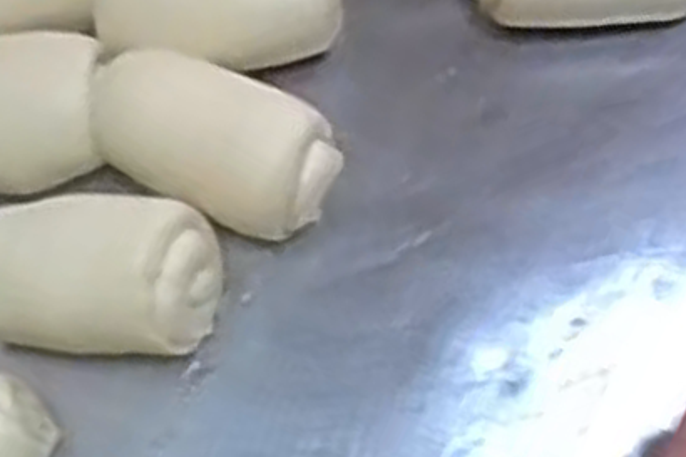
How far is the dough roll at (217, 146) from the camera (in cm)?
49.3
